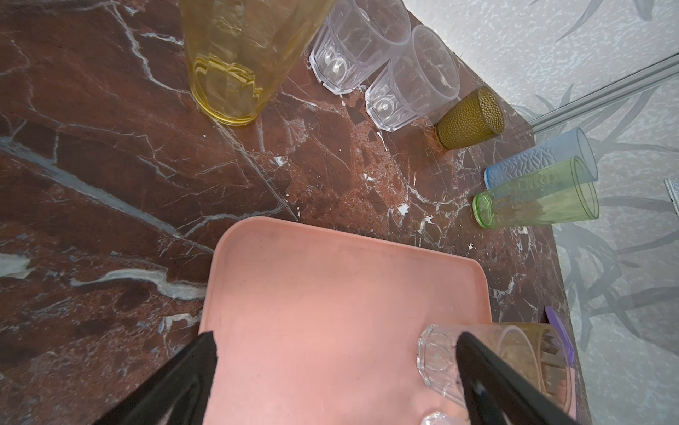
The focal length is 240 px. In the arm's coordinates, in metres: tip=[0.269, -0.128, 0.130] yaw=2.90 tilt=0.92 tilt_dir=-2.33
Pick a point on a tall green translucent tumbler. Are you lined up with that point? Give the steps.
Tall green translucent tumbler: at (552, 195)
Where the gripper would land, going straight down: (252, 320)
Gap right in the picture ≈ 0.358 m
Gap up in the picture ≈ 0.136 m
Picture right, in the arm's axes = (cos(yaw), sin(yaw)) = (cos(2.90), sin(2.90)) = (-0.971, 0.239)
Picture up, in the arm's axes = (-sin(yaw), cos(yaw)) = (-0.239, -0.971)
Move = gap right * picture right + gap up * picture up = 0.358 * (-0.971, 0.239) + 0.136 * (-0.239, -0.971) = (-0.380, -0.046) m
New position = tip + move = (0.269, -0.128) + (-0.380, -0.046) = (-0.111, -0.174) m
Distance to move = sqrt((-0.380)^2 + (-0.046)^2) = 0.383 m
Lined up (within 0.02 m)? 0.383 >= 0.02, so no
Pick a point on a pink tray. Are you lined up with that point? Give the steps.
Pink tray: at (321, 301)
Where the gripper would land, going straight down: (252, 320)
Gap right in the picture ≈ 0.062 m
Gap up in the picture ≈ 0.011 m
Picture right, in the arm's axes = (cos(yaw), sin(yaw)) = (cos(2.90), sin(2.90)) = (-0.971, 0.239)
Picture up, in the arm's axes = (-sin(yaw), cos(yaw)) = (-0.239, -0.971)
Move = gap right * picture right + gap up * picture up = 0.062 * (-0.971, 0.239) + 0.011 * (-0.239, -0.971) = (-0.063, 0.004) m
New position = tip + move = (0.269, -0.128) + (-0.063, 0.004) = (0.206, -0.124) m
Distance to move = sqrt((-0.063)^2 + 0.004^2) = 0.063 m
Lined up (within 0.02 m)? 0.063 >= 0.02, so no
